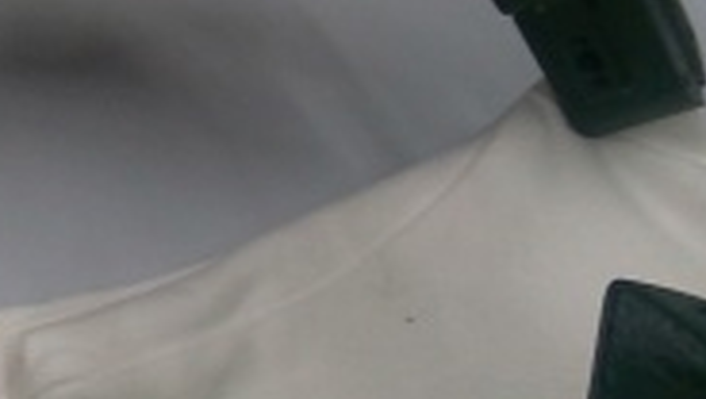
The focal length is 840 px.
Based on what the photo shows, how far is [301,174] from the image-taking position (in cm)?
21.5

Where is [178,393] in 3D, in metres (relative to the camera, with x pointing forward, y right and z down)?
(0.169, -0.036, 0.040)

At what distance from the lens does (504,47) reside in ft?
0.831

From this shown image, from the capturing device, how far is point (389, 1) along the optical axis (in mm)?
260

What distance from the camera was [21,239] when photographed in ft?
0.628

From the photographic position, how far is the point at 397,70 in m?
0.243

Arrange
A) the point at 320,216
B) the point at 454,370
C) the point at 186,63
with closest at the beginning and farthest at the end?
the point at 454,370 < the point at 320,216 < the point at 186,63

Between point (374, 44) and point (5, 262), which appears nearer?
point (5, 262)

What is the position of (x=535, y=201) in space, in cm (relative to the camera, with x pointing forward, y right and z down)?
(21.6, 4.3, 0.1)

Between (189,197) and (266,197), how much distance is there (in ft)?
0.063

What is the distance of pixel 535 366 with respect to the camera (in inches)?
7.21

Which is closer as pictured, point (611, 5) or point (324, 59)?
point (611, 5)

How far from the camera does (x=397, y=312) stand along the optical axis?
0.189 m

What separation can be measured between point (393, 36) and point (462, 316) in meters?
0.096

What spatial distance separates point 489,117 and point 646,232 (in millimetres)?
51

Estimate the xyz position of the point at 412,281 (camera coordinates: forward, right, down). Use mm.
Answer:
(196, 13, 19)

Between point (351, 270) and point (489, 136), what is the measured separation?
57mm

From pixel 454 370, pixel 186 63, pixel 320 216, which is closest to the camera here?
pixel 454 370

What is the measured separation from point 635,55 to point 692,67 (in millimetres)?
12

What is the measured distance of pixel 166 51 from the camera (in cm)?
23.7

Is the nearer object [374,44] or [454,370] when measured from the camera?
[454,370]

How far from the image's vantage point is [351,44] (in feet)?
0.812

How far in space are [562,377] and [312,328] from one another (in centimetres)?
5.3
